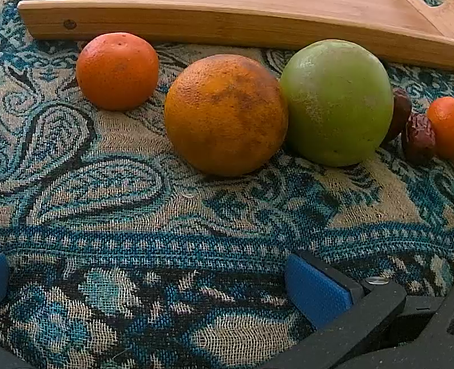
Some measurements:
Query: which of the big green citrus at (336, 103) and the spot at pixel (10, 319) does the camera see from farther away
Result: big green citrus at (336, 103)
Query: which of the spot at pixel (57, 167) and the spot at pixel (280, 47) does the camera see from farther away
Result: spot at pixel (280, 47)
Query: which of the spot at pixel (218, 174) and the spot at pixel (24, 230) does the camera see from farther away
Result: spot at pixel (218, 174)
Query: Please report the distance between the lens and the large orange at (226, 114). Answer in centimeters. Round it. Just the number.
Result: 16
Query: The big green citrus at (336, 103) from the spot at pixel (218, 174), distance? Answer in centimeters. Round it. Just the number.
Result: 6
Query: Estimate how far from the lens the spot at pixel (364, 259) is. Answer in centimeters. Round it. Just the number.
Result: 16
Query: From this vantage point, how far off is the spot at pixel (151, 247)? Answer in centimeters. Round it. Just the number.
Result: 15
